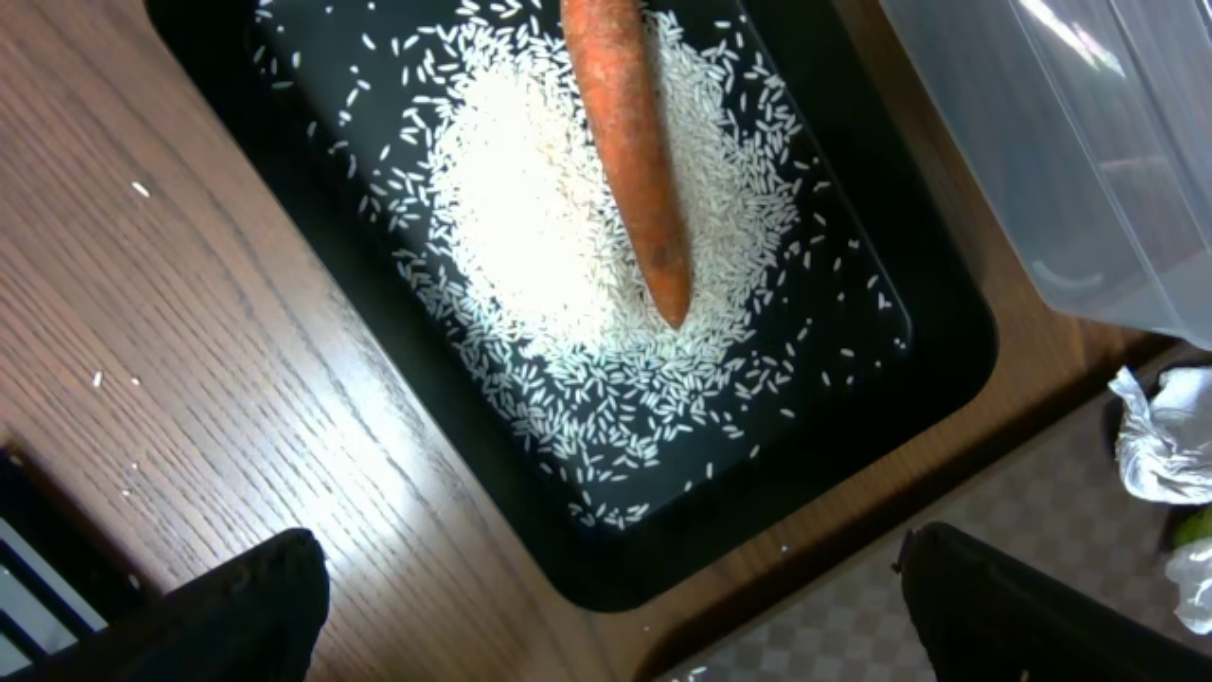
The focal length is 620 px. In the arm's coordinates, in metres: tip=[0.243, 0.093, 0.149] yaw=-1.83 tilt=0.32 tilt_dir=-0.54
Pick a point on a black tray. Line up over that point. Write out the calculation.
Black tray: at (608, 569)
Going straight down, the gripper lands at: (572, 369)
Offset right in the picture ≈ 0.014 m
Offset up in the picture ≈ -0.080 m
Picture right, in the arm's axes = (cos(yaw), sin(yaw)) = (cos(-1.83), sin(-1.83)) = (-0.256, -0.967)
Picture up, in the arm's axes = (-sin(yaw), cos(yaw)) = (0.967, -0.256)
Move = offset right × picture right + offset up × picture up = 0.014 × (-0.256, -0.967) + (-0.080) × (0.967, -0.256) = (-0.081, 0.007) m
Target = tip + move = (0.243, 0.093) + (-0.081, 0.007) = (0.162, 0.100) m
Distance to move = √((-0.081)² + 0.007²) = 0.081 m
Lined up to begin with (within 0.02 m)? 0.081 ≥ 0.02, so no
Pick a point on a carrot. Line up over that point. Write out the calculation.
Carrot: at (595, 40)
Going straight down, the gripper lands at: (572, 369)
Offset right in the picture ≈ 0.006 m
Offset up in the picture ≈ 0.117 m
Picture right, in the arm's axes = (cos(yaw), sin(yaw)) = (cos(-1.83), sin(-1.83)) = (-0.256, -0.967)
Picture up, in the arm's axes = (-sin(yaw), cos(yaw)) = (0.967, -0.256)
Move = offset right × picture right + offset up × picture up = 0.006 × (-0.256, -0.967) + 0.117 × (0.967, -0.256) = (0.112, -0.036) m
Target = tip + move = (0.243, 0.093) + (0.112, -0.036) = (0.355, 0.057) m
Distance to move = √(0.112² + (-0.036)²) = 0.118 m
Lined up to begin with (within 0.02 m)? 0.118 ≥ 0.02, so no
